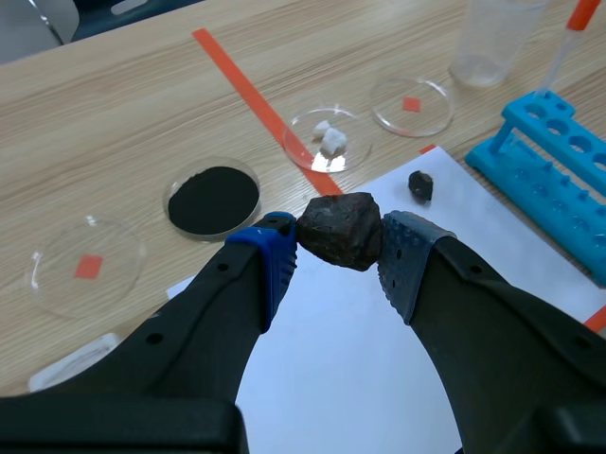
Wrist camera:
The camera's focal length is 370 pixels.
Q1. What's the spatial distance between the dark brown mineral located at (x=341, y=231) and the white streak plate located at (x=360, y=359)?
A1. 166 mm

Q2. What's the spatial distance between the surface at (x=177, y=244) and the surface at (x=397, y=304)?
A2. 235 mm

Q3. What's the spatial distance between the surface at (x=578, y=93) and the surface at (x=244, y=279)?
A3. 492 mm

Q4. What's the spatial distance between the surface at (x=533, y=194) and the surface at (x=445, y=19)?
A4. 312 mm

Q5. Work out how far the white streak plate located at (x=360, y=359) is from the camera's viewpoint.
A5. 271 mm

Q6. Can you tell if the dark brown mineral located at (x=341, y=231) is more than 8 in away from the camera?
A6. no

